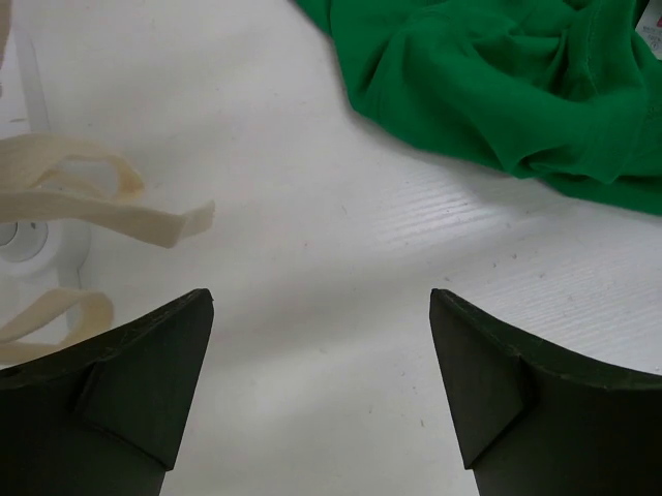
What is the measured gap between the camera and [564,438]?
0.209 feet

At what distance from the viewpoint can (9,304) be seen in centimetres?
27.5

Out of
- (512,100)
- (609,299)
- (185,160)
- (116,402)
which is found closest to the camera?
(116,402)

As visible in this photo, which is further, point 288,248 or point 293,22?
point 293,22

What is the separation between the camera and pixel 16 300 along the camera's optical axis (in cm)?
27.1

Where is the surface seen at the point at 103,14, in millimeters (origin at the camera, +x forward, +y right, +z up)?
(316, -182, 189)

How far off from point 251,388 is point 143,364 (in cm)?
17.1

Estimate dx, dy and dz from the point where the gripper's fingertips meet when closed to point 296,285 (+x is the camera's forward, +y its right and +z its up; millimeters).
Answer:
(116, -19, -5)

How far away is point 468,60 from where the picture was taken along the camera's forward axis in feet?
0.73

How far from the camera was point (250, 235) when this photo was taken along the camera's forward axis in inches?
10.78

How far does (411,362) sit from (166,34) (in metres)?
0.30

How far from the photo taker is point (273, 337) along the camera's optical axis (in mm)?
262

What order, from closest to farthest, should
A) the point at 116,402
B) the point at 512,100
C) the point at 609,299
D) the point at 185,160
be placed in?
the point at 116,402 < the point at 512,100 < the point at 609,299 < the point at 185,160

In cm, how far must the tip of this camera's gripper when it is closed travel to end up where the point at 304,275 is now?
11.7

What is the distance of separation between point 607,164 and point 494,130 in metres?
0.06

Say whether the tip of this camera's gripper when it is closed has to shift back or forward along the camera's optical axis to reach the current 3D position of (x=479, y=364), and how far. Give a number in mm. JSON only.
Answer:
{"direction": "back", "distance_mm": 49}

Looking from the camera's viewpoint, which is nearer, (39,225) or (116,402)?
(116,402)

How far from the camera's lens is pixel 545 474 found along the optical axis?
7.2 cm

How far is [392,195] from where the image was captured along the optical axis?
26.7 centimetres

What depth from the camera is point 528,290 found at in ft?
0.81

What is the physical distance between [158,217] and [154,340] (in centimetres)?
19.7

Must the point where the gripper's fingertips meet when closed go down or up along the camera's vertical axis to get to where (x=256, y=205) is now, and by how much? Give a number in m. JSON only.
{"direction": "up", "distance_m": 0.050}

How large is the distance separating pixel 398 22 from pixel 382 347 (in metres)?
0.21

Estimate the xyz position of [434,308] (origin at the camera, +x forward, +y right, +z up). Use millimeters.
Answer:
(145, 36, -20)

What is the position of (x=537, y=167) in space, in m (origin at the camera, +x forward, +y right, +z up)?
(0.232, 0.117, 0.050)

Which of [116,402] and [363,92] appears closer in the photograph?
[116,402]

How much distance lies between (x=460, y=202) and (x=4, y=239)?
0.29 metres
